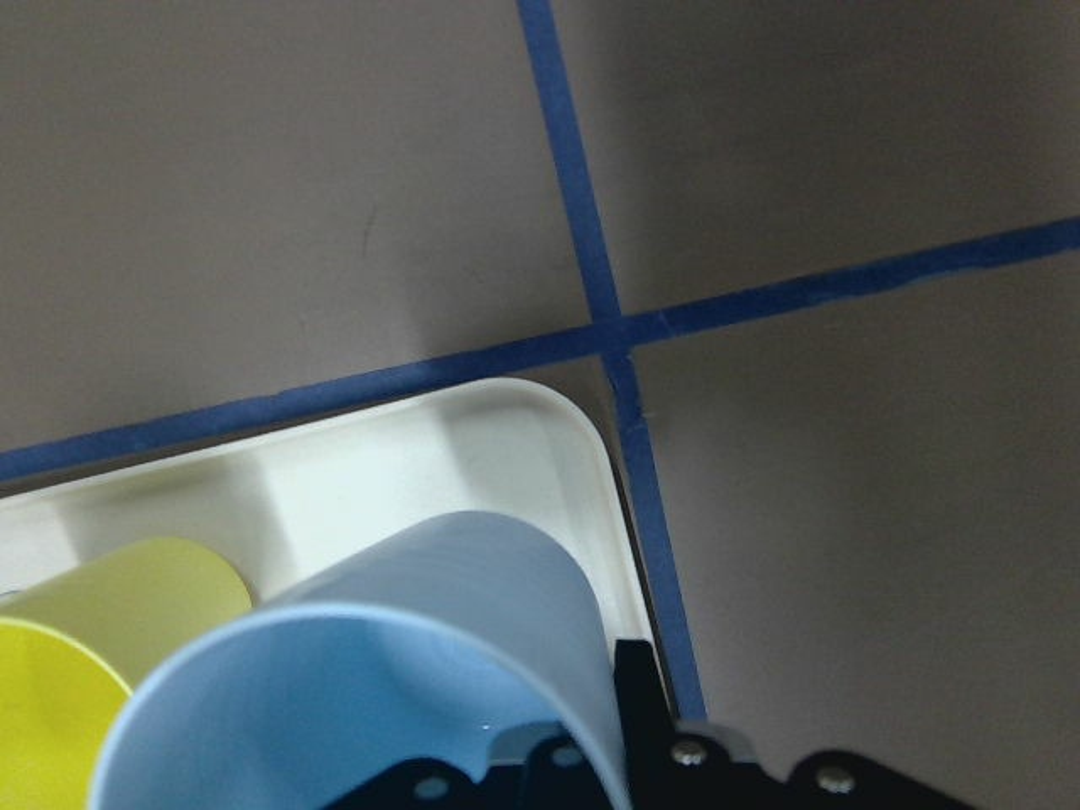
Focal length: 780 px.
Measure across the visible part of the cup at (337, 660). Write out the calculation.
Physical span: about 7.8 cm
Edges: (167, 660), (610, 660)
Span in pixels = 610 - 167 = 443 px
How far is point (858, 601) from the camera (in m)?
0.27
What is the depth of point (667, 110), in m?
0.24
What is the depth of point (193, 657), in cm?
13.4
